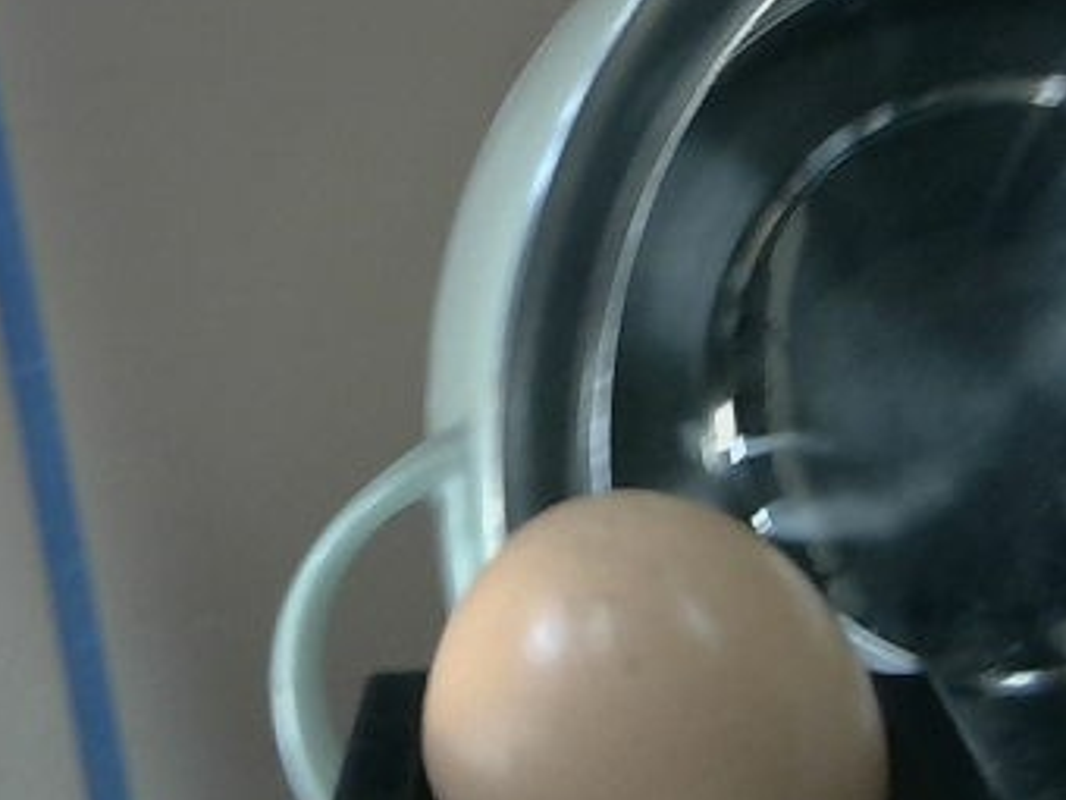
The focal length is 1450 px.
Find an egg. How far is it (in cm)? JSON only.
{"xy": [656, 751], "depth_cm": 13.1}
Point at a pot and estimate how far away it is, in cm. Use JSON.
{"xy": [1004, 202], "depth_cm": 32.1}
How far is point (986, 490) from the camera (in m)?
0.32
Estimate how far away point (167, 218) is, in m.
0.34
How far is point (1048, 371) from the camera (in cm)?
32.5
